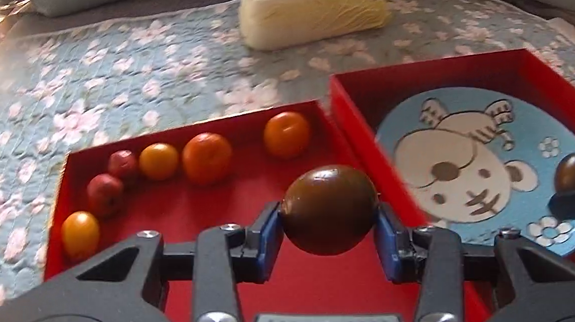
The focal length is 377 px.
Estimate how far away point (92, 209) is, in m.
0.251
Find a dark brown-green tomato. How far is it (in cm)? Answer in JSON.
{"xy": [328, 209], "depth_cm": 13.5}
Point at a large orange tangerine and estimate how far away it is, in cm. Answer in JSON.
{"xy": [206, 159], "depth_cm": 28.2}
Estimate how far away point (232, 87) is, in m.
0.409
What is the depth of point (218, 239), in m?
0.097
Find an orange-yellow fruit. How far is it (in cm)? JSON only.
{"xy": [81, 235], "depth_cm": 22.1}
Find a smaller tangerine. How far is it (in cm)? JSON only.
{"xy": [286, 135], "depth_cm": 30.8}
